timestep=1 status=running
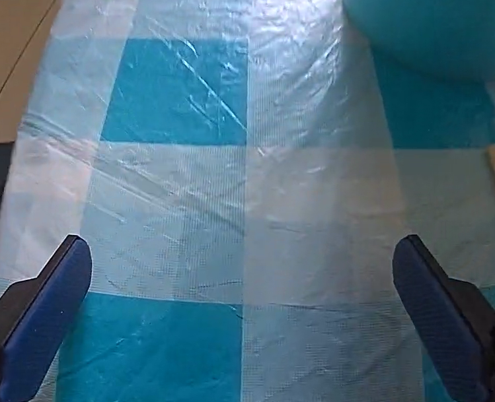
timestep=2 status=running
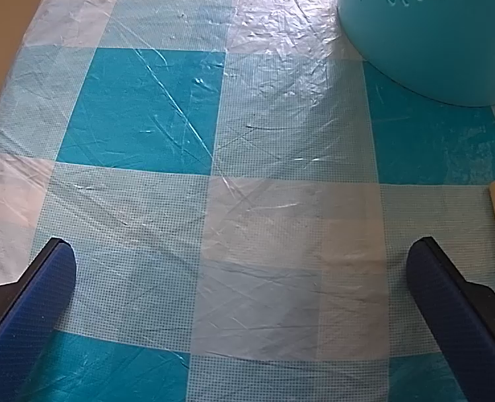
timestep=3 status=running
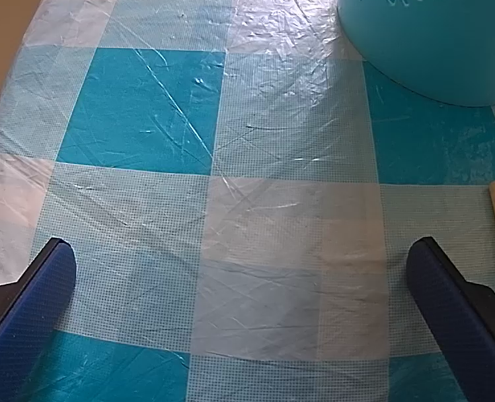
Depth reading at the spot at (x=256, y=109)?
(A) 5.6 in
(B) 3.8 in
A
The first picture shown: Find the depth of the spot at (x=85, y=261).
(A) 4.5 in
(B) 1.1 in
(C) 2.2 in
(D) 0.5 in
A
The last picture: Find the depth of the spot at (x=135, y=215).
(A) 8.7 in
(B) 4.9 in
B
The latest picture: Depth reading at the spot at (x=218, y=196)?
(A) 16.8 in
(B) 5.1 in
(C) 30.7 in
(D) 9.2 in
B
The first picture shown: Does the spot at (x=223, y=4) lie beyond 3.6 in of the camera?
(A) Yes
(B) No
A
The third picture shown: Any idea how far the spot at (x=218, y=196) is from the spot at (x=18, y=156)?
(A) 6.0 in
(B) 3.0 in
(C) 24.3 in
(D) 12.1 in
B
